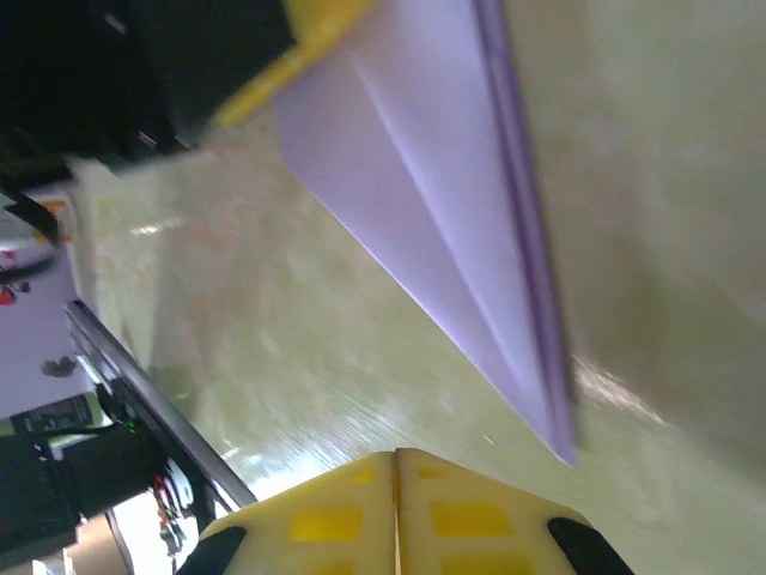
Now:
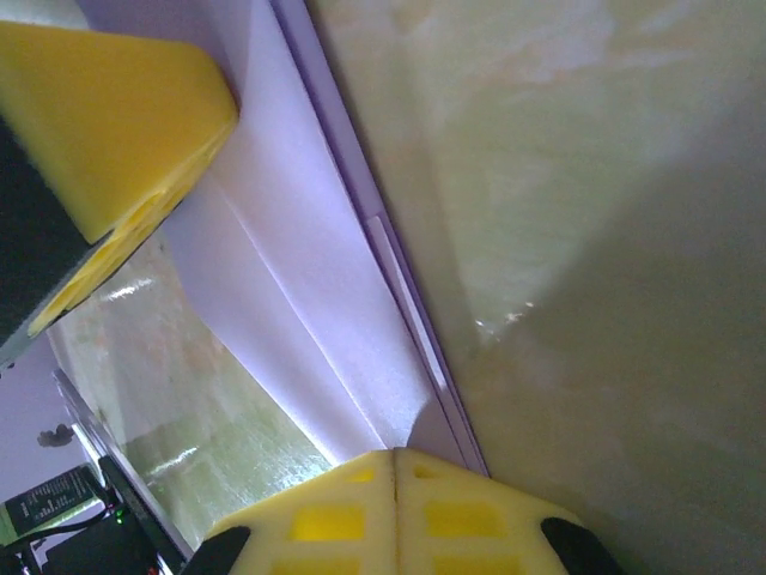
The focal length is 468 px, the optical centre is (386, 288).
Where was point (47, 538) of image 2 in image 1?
[63, 437]
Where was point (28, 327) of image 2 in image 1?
[224, 111]
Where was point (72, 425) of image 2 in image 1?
[77, 357]
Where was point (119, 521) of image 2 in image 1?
[131, 430]
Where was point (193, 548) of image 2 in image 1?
[212, 444]
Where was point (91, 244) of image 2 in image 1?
[295, 44]
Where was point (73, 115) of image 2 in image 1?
out of view
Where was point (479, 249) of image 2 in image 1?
[580, 62]
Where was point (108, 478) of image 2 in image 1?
[119, 396]
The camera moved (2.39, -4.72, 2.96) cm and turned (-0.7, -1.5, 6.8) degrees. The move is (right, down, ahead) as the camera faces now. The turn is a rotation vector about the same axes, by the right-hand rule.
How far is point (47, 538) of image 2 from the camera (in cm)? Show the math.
In image 1: (63, 437)
Lens distortion: small
Corrected for the turn = (63, 437) rotated by (0.7, 1.5, -6.8) degrees = (101, 464)
Disparity in y = 464 - 538 = -74 px
Pixels from centre = 464 - 288 = 176 px
Depth = (focal length * move down - pixels from centre * move ahead) / disparity = (468 * (-4.72) - 176 * 2.96) / (-74) = (-2208.96 - 520.96) / (-74) = -2729.92 / (-74) = 36.9 cm
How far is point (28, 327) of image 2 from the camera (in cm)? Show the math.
In image 1: (224, 111)
Lens distortion: small
Corrected for the turn = (224, 111) rotated by (0.7, 1.5, -6.8) degrees = (217, 126)
Disparity in y = 126 - 327 = -201 px
Pixels from centre = 126 - 288 = -162 px
Depth = (focal length * move down - pixels from centre * move ahead) / disparity = (468 * (-4.72) - (-162) * 2.96) / (-201) = (-2208.96 - (-479.52)) / (-201) = -1729.44 / (-201) = 8.6 cm
